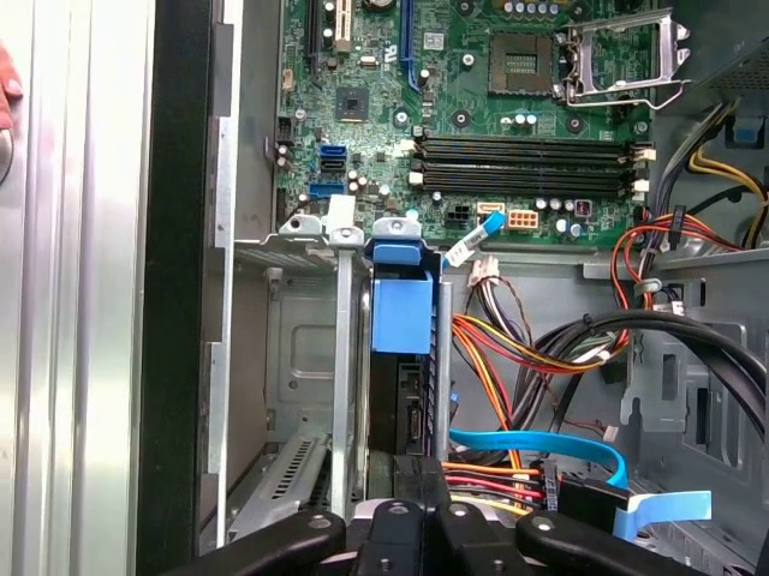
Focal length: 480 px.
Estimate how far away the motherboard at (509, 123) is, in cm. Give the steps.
Physical span ~ 24.4 cm
Opposite edges: (278, 123), (649, 123)
Apparent span = 649 - 278 = 371 px
Distance from the camera = focal length * physical span / apparent span = 480 * 24.4 / 371 = 31.6 cm
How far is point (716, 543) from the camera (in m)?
0.224
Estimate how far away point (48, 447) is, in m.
0.327
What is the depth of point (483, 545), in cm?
9.4
